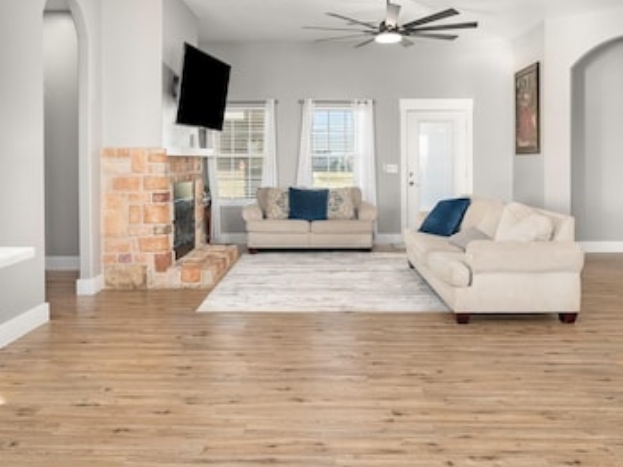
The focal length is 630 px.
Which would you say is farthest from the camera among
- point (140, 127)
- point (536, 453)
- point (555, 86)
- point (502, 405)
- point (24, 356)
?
point (555, 86)

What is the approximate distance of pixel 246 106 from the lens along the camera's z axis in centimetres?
893

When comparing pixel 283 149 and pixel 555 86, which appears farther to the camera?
pixel 283 149

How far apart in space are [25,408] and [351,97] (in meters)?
6.69

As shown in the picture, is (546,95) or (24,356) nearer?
(24,356)

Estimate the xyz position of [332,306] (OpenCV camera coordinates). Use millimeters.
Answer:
(171, 572, 5190)

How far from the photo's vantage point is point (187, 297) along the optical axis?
5563 millimetres

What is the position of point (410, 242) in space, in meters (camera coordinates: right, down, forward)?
(1.00, 0.07, 6.36)

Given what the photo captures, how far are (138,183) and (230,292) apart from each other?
1.30 m

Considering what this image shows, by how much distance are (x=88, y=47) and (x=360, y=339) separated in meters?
3.47

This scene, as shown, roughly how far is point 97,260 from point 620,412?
439 cm

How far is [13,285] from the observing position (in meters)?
4.33

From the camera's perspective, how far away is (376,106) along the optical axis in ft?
29.4

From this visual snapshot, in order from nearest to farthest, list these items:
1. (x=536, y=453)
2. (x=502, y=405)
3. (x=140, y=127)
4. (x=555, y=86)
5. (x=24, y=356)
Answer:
(x=536, y=453), (x=502, y=405), (x=24, y=356), (x=140, y=127), (x=555, y=86)

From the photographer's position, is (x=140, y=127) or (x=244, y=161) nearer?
(x=140, y=127)

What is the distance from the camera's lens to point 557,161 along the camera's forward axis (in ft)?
23.9

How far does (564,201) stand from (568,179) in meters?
0.25

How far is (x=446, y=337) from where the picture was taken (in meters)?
4.36

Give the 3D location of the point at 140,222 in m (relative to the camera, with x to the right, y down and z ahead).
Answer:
(-1.55, -0.12, 5.84)

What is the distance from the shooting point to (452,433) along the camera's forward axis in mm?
2864

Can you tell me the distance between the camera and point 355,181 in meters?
9.09

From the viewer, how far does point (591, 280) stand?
6.27 m

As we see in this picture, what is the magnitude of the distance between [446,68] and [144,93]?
4.80 metres
